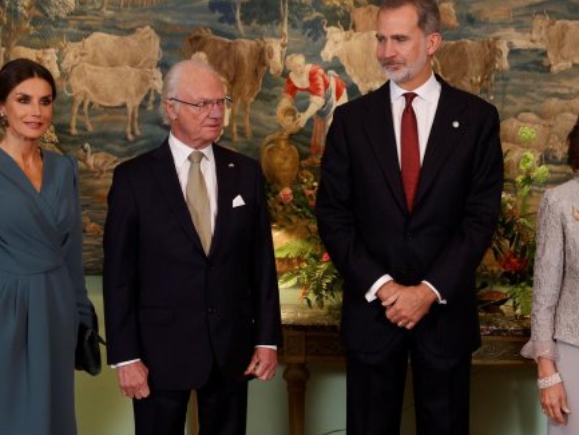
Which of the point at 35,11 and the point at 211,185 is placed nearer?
the point at 211,185

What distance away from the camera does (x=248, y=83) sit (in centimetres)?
493

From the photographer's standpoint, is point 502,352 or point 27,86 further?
point 502,352

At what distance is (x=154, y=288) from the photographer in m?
3.40

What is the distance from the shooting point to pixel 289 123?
194 inches

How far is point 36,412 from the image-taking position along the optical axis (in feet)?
11.6

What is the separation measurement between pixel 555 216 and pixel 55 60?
8.78ft

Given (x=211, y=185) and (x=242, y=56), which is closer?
(x=211, y=185)

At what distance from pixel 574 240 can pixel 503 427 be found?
6.35 ft

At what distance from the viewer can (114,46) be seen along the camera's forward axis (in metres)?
4.98

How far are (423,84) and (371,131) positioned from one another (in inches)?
9.8

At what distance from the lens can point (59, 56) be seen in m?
5.01

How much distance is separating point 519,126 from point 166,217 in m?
2.09

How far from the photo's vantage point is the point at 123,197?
3.40 m

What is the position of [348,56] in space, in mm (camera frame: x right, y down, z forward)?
(277, -755, 4885)

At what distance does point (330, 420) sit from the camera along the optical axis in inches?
201

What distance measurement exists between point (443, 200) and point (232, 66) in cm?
178

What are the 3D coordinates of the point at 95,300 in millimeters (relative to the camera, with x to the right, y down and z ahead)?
(-954, 408, 5175)

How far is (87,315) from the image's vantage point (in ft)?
12.5

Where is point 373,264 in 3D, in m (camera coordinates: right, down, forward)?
(0.28, 0.16, 3.46)

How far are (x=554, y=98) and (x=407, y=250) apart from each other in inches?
67.6
